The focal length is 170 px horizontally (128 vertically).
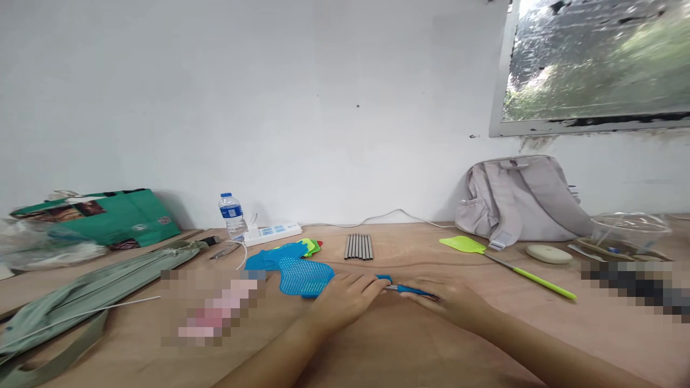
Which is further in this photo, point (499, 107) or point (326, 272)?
point (499, 107)

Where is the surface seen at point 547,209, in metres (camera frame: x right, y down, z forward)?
(0.618, 0.058, 0.539)

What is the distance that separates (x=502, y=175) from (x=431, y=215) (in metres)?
0.305

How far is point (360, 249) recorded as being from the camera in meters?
0.534

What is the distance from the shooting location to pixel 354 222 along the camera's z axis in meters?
0.726

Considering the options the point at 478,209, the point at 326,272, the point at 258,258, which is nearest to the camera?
the point at 326,272

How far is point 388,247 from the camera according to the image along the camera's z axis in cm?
53.5

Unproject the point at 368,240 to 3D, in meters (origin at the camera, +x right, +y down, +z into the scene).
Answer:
(0.064, 0.202, 0.587)

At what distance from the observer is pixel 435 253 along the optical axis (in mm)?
488

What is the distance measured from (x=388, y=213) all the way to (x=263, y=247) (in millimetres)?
488

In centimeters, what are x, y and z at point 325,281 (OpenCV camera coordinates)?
(-4.2, 19.2, 29.0)

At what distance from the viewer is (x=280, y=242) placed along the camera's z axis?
0.594 m

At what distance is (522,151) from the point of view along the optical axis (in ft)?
2.133

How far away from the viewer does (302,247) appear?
528 millimetres

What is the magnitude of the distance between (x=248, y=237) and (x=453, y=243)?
0.682m

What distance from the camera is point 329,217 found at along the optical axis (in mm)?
720

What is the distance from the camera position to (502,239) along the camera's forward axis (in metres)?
0.482

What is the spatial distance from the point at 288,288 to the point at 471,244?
529 mm

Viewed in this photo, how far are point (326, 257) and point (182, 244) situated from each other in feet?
1.801

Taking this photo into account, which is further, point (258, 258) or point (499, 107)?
point (499, 107)

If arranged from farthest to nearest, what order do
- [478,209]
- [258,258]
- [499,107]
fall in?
[499,107] > [478,209] > [258,258]

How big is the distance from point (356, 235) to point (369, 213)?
5.42 inches
